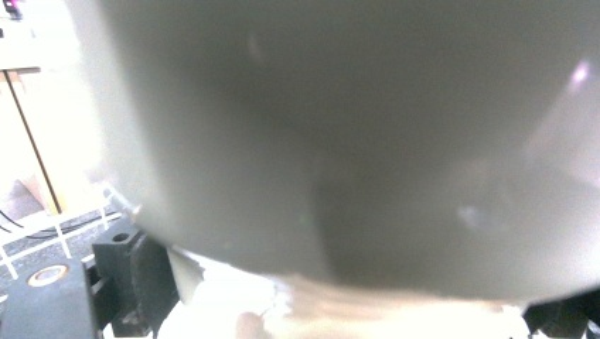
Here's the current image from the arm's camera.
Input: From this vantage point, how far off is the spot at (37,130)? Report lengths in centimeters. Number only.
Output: 124.4
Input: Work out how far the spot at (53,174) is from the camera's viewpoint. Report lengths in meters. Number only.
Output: 1.351
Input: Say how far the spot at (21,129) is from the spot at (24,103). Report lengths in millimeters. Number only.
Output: 105
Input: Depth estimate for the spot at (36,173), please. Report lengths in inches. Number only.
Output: 51.3
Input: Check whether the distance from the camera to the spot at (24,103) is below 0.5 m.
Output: Nope
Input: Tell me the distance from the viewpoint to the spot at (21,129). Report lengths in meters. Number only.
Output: 1.208
